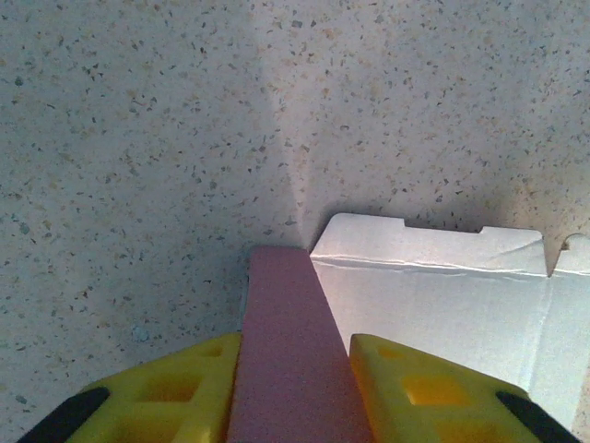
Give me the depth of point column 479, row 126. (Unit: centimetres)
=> It's roughly 18.9 centimetres from the lens.
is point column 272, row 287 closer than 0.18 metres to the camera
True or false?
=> true
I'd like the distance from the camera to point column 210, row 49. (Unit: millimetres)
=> Maybe 160 millimetres.
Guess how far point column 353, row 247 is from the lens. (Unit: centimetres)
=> 18.5 centimetres from the camera.
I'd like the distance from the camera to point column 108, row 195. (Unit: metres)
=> Close to 0.163 metres.
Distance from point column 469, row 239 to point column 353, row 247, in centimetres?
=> roughly 6.3 centimetres
